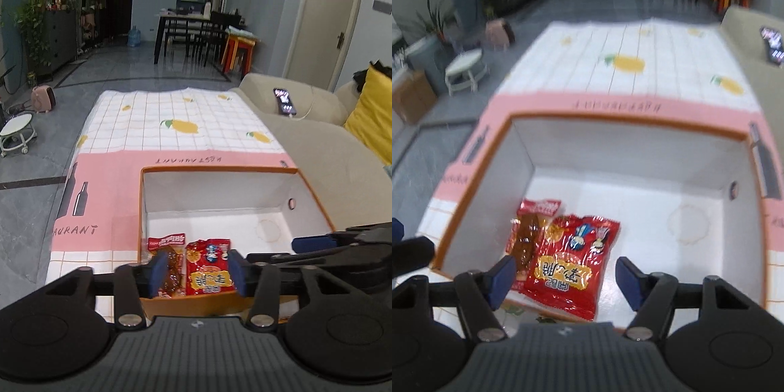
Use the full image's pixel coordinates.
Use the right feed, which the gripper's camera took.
Q: For my depth test, please say which of the orange-rimmed white box located at 624,118 and the point at 644,231 is the farther object.
[A] the point at 644,231 [B] the orange-rimmed white box located at 624,118
A: A
Q: How far are the orange-rimmed white box located at 624,118 and the point at 644,231 from each other?
[A] 29 cm [B] 134 cm [C] 63 cm [D] 14 cm
A: D
Q: The point at 439,115 and the point at 559,270: which one is nearer to the camera?
[A] the point at 439,115 [B] the point at 559,270
A: B
Q: Which sits in front relative to the camera, the point at 765,98 or the point at 666,224?
[A] the point at 765,98 [B] the point at 666,224
A: B
Q: Judge whether the point at 721,196 lies more than 68 cm away from the camera.
[A] Yes [B] No
A: B
Q: How far into the scene is the point at 578,270, counting from the camera?
[A] 28 cm [B] 58 cm [C] 6 cm [D] 13 cm
A: A
